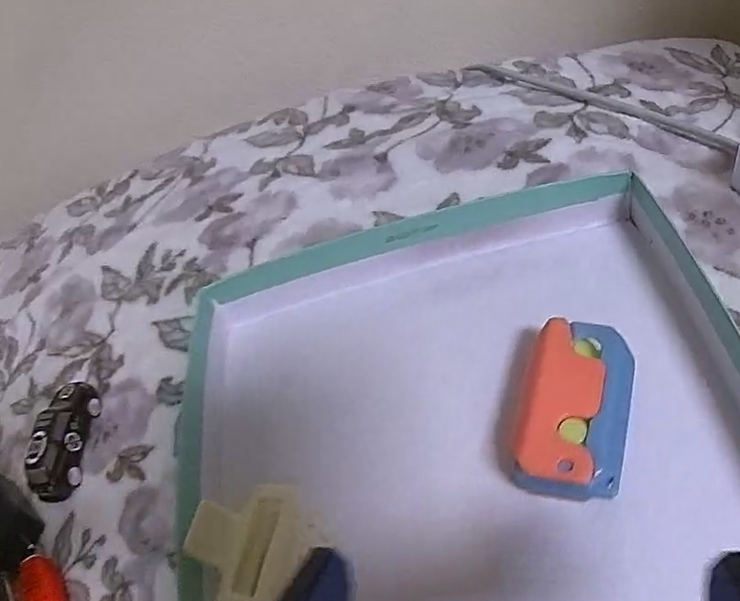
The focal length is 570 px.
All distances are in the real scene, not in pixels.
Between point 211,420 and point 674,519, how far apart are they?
0.664 feet

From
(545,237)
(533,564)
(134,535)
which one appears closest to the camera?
(533,564)

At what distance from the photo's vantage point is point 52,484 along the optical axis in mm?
260

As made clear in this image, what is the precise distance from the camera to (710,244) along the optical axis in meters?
0.25

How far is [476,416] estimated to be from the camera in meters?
0.22

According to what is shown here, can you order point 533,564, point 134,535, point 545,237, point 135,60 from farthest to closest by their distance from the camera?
point 135,60 > point 545,237 > point 134,535 > point 533,564

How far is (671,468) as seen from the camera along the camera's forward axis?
7.04 inches

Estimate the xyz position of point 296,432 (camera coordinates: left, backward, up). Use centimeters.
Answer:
(3.4, -24.4, -5.7)

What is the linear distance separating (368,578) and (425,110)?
1.048 ft

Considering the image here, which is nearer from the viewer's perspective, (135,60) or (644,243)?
(644,243)

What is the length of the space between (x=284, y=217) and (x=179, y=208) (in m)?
0.11

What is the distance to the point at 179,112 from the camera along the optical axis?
19.28 inches

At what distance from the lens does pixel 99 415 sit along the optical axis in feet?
0.99

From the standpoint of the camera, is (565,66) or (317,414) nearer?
(317,414)

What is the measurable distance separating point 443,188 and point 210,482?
20.7cm

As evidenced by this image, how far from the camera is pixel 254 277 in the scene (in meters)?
0.28

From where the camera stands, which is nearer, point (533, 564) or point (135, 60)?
point (533, 564)

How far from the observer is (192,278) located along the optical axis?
343 millimetres

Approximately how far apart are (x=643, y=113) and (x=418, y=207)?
6.38 inches

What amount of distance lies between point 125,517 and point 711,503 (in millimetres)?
264

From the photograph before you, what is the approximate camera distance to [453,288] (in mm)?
270

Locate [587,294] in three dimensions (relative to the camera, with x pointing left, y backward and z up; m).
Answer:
(-0.098, -0.244, 0.004)

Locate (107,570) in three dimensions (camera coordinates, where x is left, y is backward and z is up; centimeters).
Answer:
(13.7, -23.3, -11.9)
